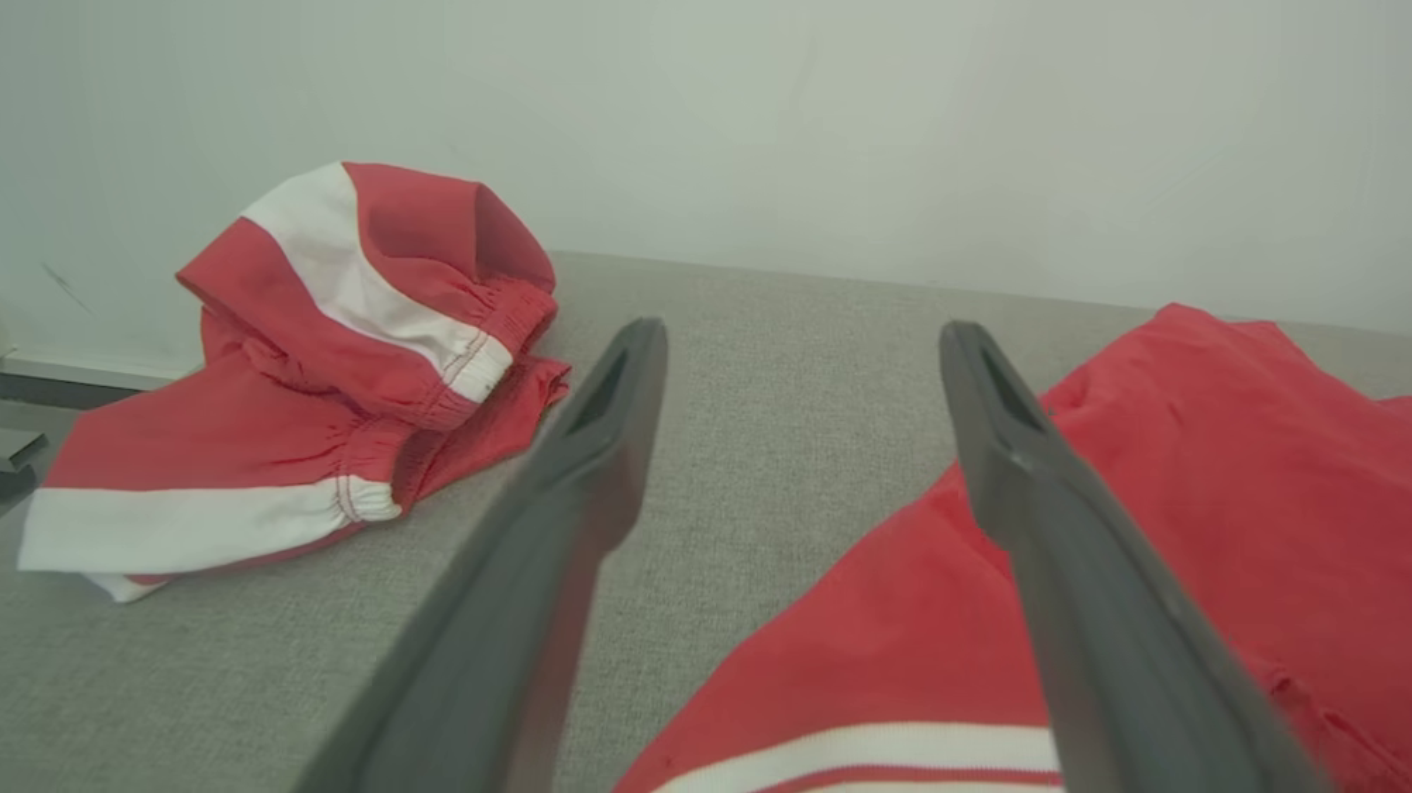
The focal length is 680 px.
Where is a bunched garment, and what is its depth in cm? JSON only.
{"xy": [327, 378], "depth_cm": 23.6}
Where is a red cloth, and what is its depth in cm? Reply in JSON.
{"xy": [1285, 544], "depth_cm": 25.1}
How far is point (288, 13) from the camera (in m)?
0.576
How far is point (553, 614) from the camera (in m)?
0.067
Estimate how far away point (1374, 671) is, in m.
0.207
